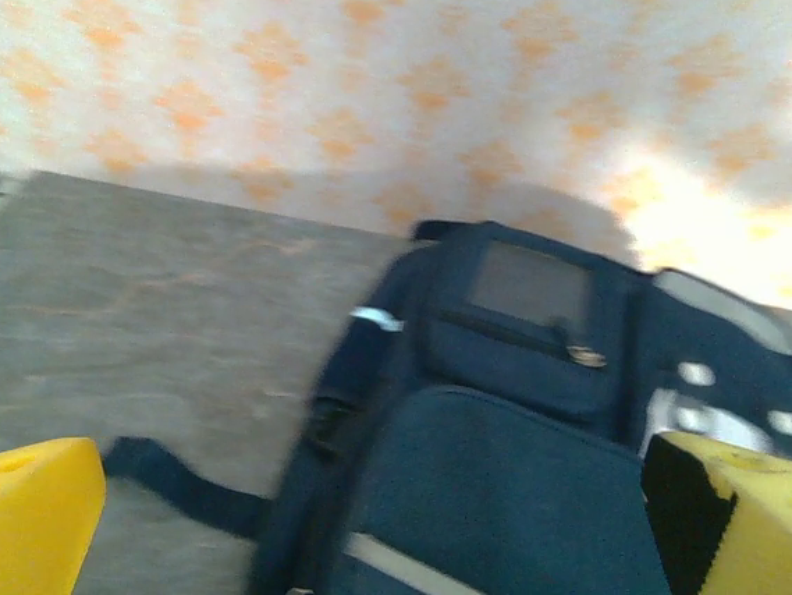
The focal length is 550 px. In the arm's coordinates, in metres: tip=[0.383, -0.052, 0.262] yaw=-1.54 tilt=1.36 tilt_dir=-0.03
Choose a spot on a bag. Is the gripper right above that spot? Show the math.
Bag: pixel (494, 393)
Where the gripper would land: below the picture
Gap right in the picture ≈ 0.106 m
Gap up in the picture ≈ 0.145 m
Picture right, in the arm's axes = (cos(yaw), sin(yaw)) = (cos(-1.54), sin(-1.54)) = (0.031, -1.000)
Picture up, in the arm's axes = (-sin(yaw), cos(yaw)) = (1.000, 0.031)
Move = gap right * picture right + gap up * picture up = 0.106 * (0.031, -1.000) + 0.145 * (1.000, 0.031) = (0.148, -0.102) m
New position = tip + move = (0.383, -0.052) + (0.148, -0.102) = (0.531, -0.154) m
Distance to move = sqrt(0.148^2 + (-0.102)^2) = 0.180 m
Lined up (within 0.02 m)? 0.180 >= 0.02, so no
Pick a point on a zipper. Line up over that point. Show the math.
Zipper: pixel (571, 351)
Where the gripper would land: below the picture
Gap right in the picture ≈ 0.160 m
Gap up in the picture ≈ 0.180 m
Picture right, in the arm's axes = (cos(yaw), sin(yaw)) = (cos(-1.54), sin(-1.54)) = (0.031, -1.000)
Picture up, in the arm's axes = (-sin(yaw), cos(yaw)) = (1.000, 0.031)
Move = gap right * picture right + gap up * picture up = 0.160 * (0.031, -1.000) + 0.180 * (1.000, 0.031) = (0.185, -0.154) m
New position = tip + move = (0.383, -0.052) + (0.185, -0.154) = (0.568, -0.206) m
Distance to move = sqrt(0.185^2 + (-0.154)^2) = 0.241 m
Lined up before the move (within 0.02 m)? 0.241 >= 0.02, so no
